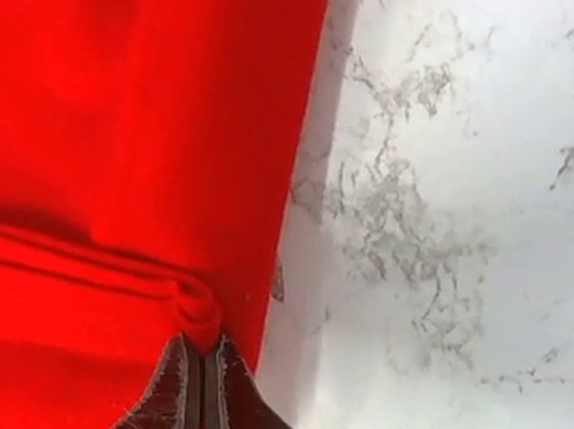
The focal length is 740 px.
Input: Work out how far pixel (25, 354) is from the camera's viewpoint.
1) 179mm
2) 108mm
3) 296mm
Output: 1
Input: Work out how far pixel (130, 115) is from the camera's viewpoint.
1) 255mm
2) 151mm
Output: 2
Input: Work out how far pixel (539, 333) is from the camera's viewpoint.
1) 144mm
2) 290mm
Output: 1
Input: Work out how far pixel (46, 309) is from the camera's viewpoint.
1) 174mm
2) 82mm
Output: 1
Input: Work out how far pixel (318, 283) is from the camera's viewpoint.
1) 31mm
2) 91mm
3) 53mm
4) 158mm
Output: 4
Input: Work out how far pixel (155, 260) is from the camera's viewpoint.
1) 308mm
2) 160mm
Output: 2
